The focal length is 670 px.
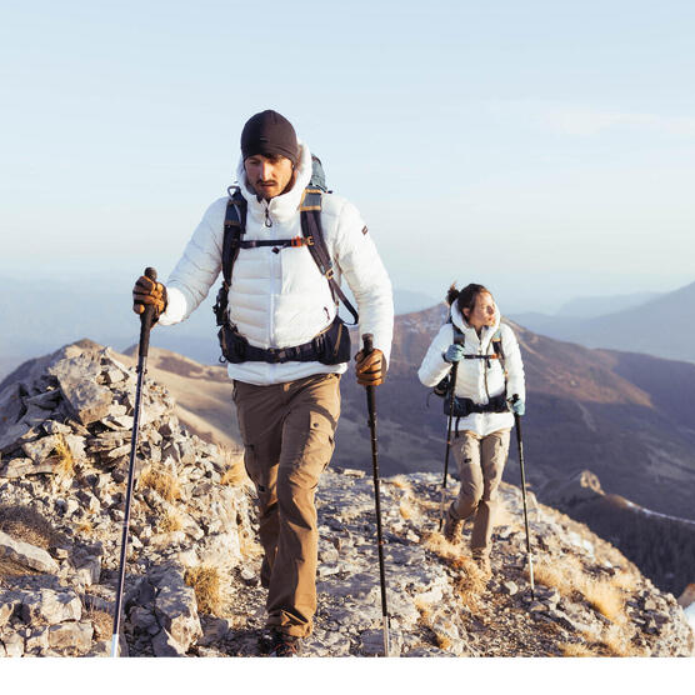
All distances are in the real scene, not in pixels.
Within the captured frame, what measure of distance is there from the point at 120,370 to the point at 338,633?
4482 mm

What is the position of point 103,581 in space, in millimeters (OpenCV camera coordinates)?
(-2089, 1999, 5716)

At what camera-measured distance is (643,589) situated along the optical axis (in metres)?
10.6

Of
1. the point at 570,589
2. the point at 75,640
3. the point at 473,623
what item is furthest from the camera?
the point at 570,589

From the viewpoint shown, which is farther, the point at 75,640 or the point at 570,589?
the point at 570,589

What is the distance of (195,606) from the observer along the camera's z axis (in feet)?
17.2

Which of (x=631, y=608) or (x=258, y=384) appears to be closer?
(x=258, y=384)

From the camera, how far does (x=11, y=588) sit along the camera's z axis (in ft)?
16.5

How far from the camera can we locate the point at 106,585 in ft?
18.4

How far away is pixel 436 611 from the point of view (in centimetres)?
693

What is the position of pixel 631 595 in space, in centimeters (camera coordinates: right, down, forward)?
(400, 349, 988)

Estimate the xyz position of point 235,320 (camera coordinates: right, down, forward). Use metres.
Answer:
(-0.83, -0.20, 4.94)

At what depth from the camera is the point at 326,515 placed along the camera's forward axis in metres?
9.93

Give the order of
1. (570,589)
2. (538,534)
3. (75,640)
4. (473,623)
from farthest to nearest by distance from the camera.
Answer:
(538,534) → (570,589) → (473,623) → (75,640)

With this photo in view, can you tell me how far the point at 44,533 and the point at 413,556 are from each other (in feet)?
14.3

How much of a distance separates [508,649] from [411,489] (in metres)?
7.21

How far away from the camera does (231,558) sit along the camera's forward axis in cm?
683

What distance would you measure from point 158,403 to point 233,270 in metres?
4.66

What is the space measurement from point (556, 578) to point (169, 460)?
5.24 metres

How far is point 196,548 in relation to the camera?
6.63 meters

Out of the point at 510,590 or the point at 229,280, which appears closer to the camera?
the point at 229,280

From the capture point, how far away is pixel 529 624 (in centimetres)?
772

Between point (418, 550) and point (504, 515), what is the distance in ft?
13.7
